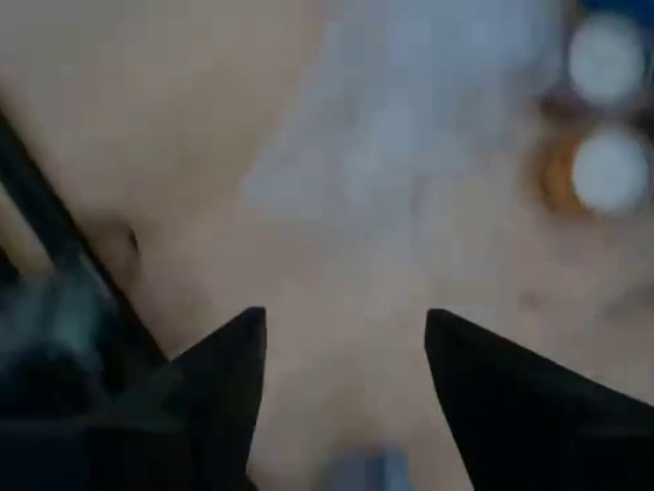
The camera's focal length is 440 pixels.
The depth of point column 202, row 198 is 30cm.
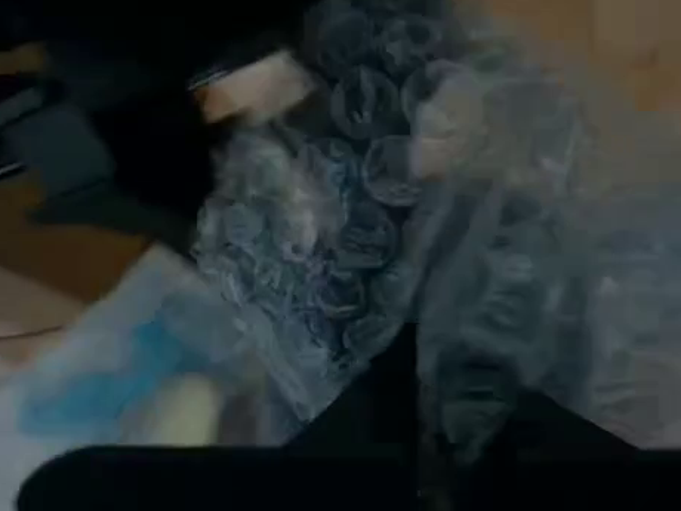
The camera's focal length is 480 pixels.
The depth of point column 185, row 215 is 11cm.
